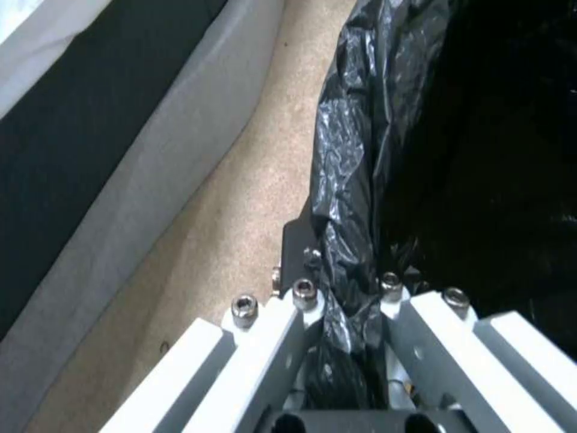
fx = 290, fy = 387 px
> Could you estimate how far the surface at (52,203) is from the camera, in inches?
about 13.8 in
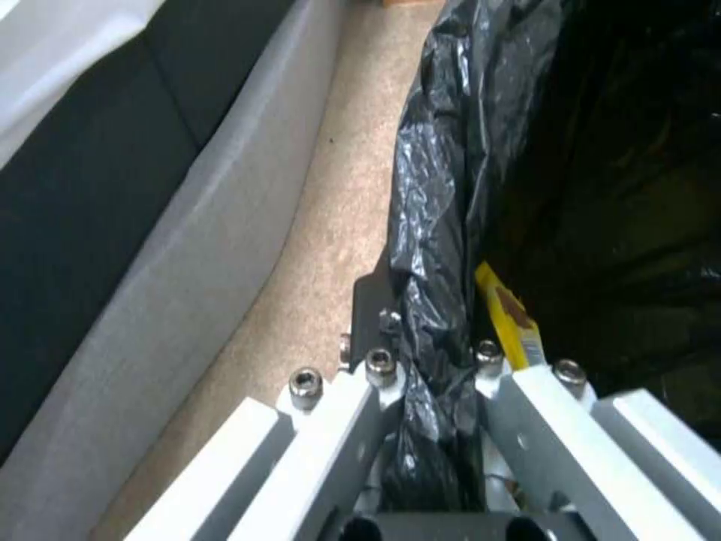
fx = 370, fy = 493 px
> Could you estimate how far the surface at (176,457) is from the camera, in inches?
about 18.8 in
